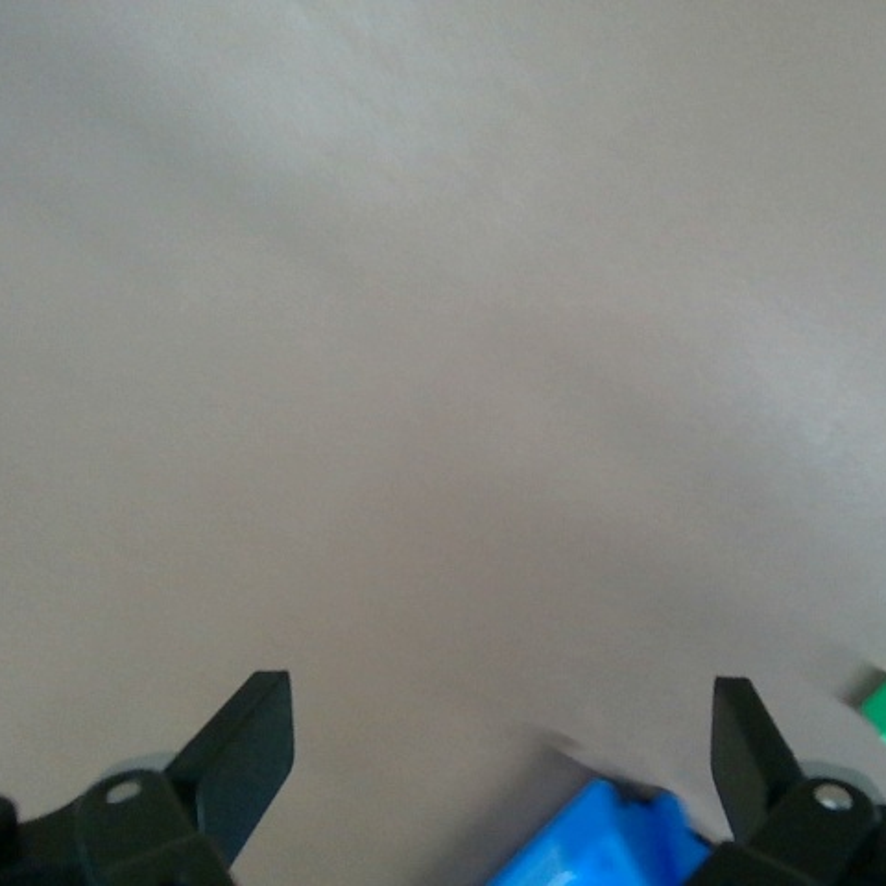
How much do I need to move up or down, in my own frame, to center the gripper on the bin at (608, 840)?

down 8.5in

Identify whether the bin at (608, 840) is left or right of the gripper in the image.

right

What is the projected distance from the fingertips to the bin at (608, 840) along the approach direction?

approx. 11.0in

